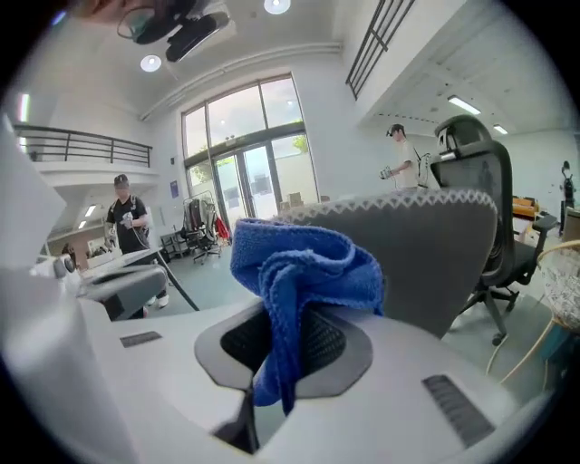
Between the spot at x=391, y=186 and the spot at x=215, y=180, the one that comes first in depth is the spot at x=391, y=186.
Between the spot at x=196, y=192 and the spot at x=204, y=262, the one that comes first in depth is the spot at x=204, y=262.
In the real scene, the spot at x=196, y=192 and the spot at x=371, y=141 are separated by 4.8 m, point to point.
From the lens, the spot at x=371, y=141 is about 2.6 m away.
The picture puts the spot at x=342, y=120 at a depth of 2.6 m.
